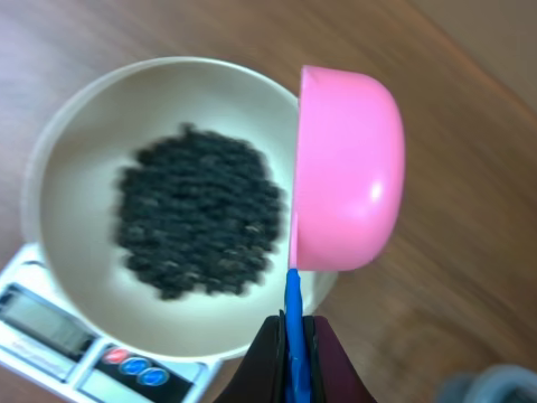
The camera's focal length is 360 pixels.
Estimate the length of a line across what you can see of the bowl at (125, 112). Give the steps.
Physical size ≈ 15.9 cm
Edges: (146, 354), (168, 57)
Size in pixels = sqrt((168 - 146)^2 + (354 - 57)^2) = 298 px
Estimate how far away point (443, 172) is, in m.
0.374
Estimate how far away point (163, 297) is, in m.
0.234
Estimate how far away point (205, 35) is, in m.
0.324
